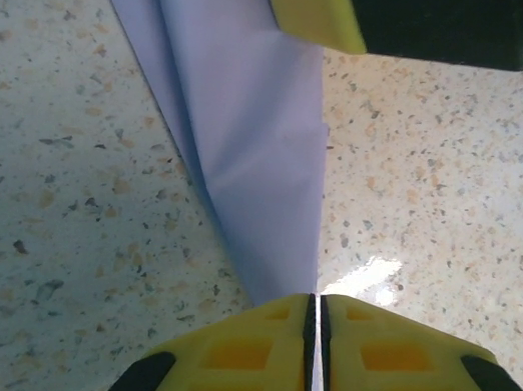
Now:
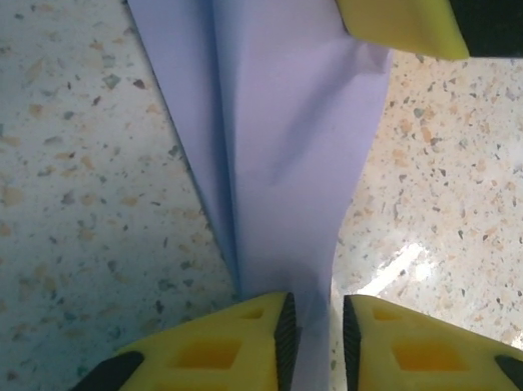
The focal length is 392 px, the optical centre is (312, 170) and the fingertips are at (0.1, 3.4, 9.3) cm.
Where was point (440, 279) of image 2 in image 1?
[428, 298]
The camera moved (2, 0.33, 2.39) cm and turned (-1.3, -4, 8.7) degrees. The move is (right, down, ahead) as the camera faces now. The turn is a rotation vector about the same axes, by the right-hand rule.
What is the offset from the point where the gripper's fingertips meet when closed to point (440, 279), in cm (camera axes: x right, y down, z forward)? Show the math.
In image 1: (428, 298)
Lens distortion: small
Corrected for the turn = (428, 298) rotated by (1.3, 4, -8.7) degrees = (475, 270)
Shift in x = 475 - 440 = 35 px
Pixels from centre = 475 - 312 = 163 px
Depth = (focal length × move right - pixels from centre × move ahead) / shift = (392 × 2 - 163 × 2.39) / 35 = (784 - 389.57) / 35 = 394.43 / 35 = 11.3 cm
Right of the camera = (x - centre x) × depth / focal length = (440 - 312) × 11.3 / 392 = 3.7 cm
Down from the camera = (y - centre y) × depth / focal length = (279 - 170) × 11.3 / 392 = 3.1 cm
Offset = (right, down, depth) - fingertips = (3.7, 3.1, 11.3) - (0.1, 3.4, 9.3) = (3.6, -0.3, 2.0) cm
Is that point where the fingertips would close? no
